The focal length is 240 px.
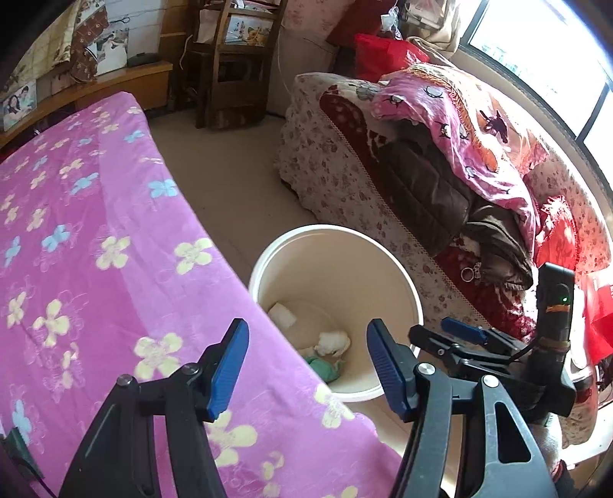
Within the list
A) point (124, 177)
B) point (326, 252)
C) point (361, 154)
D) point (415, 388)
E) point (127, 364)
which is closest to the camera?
point (415, 388)

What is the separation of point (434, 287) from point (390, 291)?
0.847 feet

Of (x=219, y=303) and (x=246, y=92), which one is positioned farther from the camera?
(x=246, y=92)

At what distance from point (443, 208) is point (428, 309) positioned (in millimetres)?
310

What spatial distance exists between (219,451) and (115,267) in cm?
16.5

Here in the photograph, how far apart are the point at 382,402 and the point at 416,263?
1.363 feet

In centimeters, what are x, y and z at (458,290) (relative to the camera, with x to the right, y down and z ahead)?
(36.5, 6.4, 47.5)

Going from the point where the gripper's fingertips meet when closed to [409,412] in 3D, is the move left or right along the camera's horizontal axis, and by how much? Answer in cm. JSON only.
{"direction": "right", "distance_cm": 3.4}

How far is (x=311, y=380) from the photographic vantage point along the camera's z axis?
15.9cm

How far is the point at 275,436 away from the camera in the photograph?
0.126m

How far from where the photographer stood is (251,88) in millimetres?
995

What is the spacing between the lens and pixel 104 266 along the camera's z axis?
0.486 ft

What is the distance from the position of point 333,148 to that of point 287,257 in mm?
438

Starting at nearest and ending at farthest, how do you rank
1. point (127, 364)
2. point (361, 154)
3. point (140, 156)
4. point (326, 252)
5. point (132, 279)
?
point (127, 364)
point (132, 279)
point (140, 156)
point (326, 252)
point (361, 154)

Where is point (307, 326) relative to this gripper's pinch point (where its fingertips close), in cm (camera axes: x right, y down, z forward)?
(0.3, 10.6, 38.2)

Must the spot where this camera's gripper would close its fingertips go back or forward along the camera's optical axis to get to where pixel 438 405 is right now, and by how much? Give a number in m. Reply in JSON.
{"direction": "back", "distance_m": 0.077}

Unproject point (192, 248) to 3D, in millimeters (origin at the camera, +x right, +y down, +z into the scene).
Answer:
(-98, -13, 188)

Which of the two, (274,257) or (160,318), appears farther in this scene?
(274,257)

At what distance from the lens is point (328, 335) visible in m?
0.503

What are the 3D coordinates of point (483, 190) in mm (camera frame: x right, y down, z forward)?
(439, -180, 439)

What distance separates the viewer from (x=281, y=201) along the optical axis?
2.941ft

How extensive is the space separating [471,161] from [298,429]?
2.126 ft

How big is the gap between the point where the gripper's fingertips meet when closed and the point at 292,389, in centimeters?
5.9

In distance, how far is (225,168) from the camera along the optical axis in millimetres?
923

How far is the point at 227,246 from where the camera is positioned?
2.351 ft

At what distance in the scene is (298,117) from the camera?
0.683 meters

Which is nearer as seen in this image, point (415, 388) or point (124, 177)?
point (415, 388)
